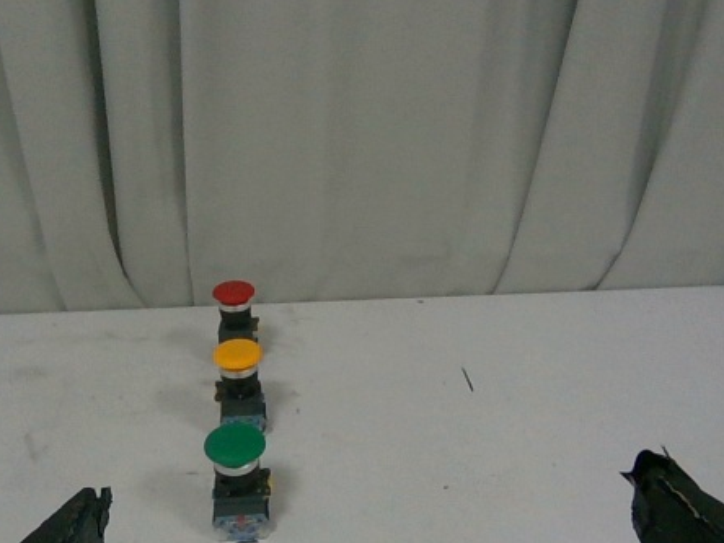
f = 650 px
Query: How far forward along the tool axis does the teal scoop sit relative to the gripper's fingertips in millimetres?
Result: can't see any teal scoop
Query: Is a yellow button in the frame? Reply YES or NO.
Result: YES
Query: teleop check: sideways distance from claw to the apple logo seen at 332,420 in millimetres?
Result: not in the image
